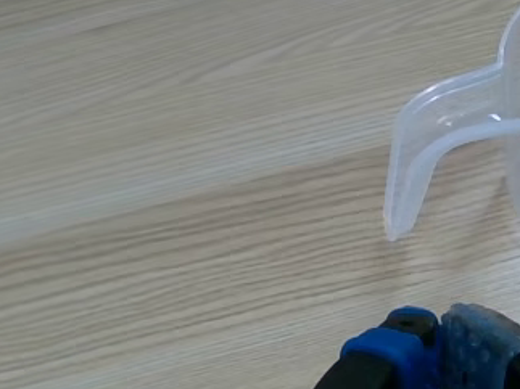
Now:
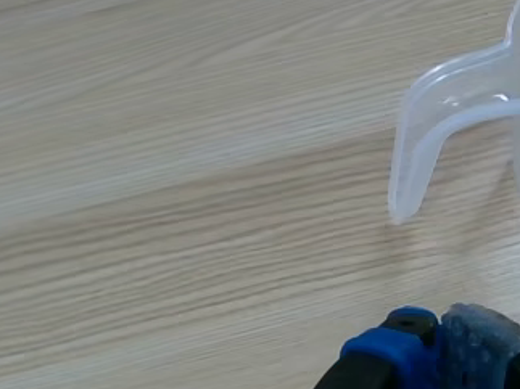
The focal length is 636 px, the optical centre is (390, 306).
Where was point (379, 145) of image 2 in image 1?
[374, 161]
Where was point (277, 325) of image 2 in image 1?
[273, 340]
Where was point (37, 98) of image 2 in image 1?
[36, 115]
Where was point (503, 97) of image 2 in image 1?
[495, 117]
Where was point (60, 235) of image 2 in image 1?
[58, 251]
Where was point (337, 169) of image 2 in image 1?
[333, 185]
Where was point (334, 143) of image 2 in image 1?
[329, 159]
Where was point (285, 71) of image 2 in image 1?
[282, 88]
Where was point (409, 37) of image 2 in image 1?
[404, 54]
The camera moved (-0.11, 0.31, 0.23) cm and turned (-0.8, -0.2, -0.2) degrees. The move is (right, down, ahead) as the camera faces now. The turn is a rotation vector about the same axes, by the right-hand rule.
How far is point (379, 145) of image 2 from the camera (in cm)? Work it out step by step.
Match in image 1: (374, 161)
Lens distortion: small
Corrected for the turn = (374, 161) rotated by (0.8, 0.2, 0.2) degrees = (377, 152)
Disparity in y = 152 - 145 = 7 px, too small to triangulate
Depth by eye ≈ 32.0 cm
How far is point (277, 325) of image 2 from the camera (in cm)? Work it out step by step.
Match in image 1: (273, 340)
Lens distortion: small
Corrected for the turn = (273, 340) rotated by (0.8, 0.2, 0.2) degrees = (275, 331)
Disparity in y = 331 - 325 = 6 px, too small to triangulate
Depth by eye ≈ 28.7 cm
